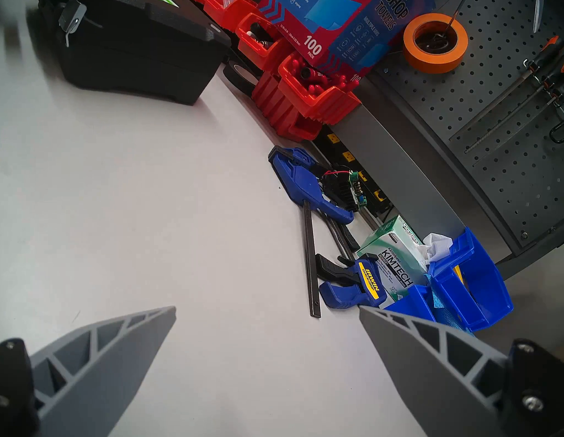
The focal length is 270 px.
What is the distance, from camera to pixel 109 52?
0.865 ft

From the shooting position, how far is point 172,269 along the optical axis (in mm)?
208

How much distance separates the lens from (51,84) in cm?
23.6

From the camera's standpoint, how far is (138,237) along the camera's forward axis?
8.10 inches

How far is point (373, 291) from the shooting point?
14.37 inches

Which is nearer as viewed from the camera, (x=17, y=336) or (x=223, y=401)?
(x=17, y=336)

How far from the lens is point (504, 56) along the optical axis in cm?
42.2

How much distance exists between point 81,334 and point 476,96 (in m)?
0.638

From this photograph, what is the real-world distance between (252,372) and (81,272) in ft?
0.472

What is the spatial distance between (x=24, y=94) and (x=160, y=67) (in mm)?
167

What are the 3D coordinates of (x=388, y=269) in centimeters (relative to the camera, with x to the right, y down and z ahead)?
(18.0, 8.5, 44.5)

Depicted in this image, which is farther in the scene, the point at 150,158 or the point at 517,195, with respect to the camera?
the point at 517,195

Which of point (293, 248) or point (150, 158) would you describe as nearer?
point (150, 158)

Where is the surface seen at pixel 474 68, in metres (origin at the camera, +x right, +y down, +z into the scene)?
(0.364, -0.287, 0.456)

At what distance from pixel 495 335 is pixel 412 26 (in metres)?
0.660

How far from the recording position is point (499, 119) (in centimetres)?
44.8

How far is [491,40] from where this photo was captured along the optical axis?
42.8cm

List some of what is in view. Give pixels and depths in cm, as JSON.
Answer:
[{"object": "silver latch", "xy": [73, 17], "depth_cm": 21.4}, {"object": "tool box", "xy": [149, 43], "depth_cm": 28.7}]
